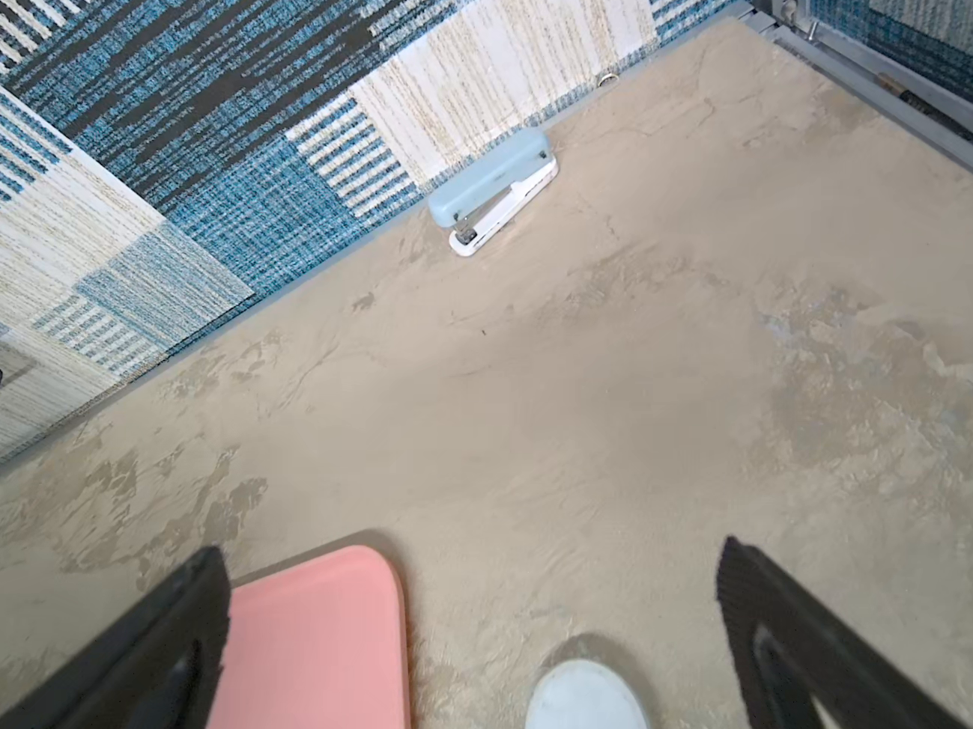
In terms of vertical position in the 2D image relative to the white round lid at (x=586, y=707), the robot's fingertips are further up.
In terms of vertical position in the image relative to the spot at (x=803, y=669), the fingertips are further up.
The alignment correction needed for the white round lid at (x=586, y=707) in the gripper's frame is 4.6 centimetres to the right and 15.5 centimetres down.
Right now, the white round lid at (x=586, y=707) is 17.2 centimetres from the gripper tips.
